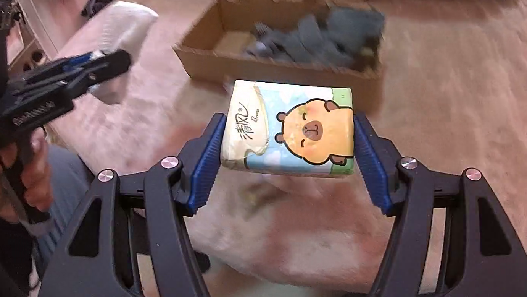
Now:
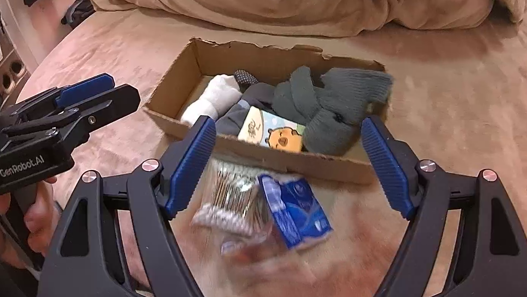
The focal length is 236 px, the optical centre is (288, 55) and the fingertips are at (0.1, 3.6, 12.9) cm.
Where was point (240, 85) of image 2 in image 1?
[258, 34]
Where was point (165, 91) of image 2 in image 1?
[194, 39]
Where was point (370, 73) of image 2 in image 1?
[366, 14]
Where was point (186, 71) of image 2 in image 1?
[212, 25]
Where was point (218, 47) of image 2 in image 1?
[239, 5]
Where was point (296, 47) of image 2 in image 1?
out of view
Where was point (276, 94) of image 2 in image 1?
[288, 38]
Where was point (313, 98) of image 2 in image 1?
[318, 36]
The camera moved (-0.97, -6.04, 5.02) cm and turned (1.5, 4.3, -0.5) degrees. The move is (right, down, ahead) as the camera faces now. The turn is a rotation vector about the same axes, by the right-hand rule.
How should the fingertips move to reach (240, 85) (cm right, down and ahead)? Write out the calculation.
Match in image 1: (258, 34)
Lens distortion: small
Corrected for the turn = (258, 34) rotated by (-1.5, -4.3, 0.5) degrees = (240, 40)
Shift in y = 40 − 85 = -45 px
Pixels from centre = 40 − 55 = -15 px
Depth = (focal length × move down − pixels from centre × move ahead) ÷ shift = (236 × (-6.04) − (-15) × 5.02) ÷ (-45) = (-1425.44 − (-75.3)) ÷ (-45) = -1350.14 ÷ (-45) = 30.0 cm
Right of the camera ≈ -6.2 cm
Down from the camera ≈ 4.0 cm
From the fingertips = (right, down, depth) − fingertips = (-6.2, 4.0, 30.0) − (0.1, 3.6, 12.9) = (-6.3, 0.4, 17.1) cm
Between the fingers? no
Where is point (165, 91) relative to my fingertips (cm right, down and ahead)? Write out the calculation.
Match in image 1: (194, 39)
Lens distortion: too large to triangulate
Depth ≈ 25.3 cm
Right of the camera ≈ -14.8 cm
Down from the camera ≈ 4.3 cm
From the fingertips = (right, down, depth) − fingertips = (-14.8, 4.3, 25.3) − (0.1, 3.6, 12.9) = (-14.9, 0.7, 12.4) cm
Between the fingers? no
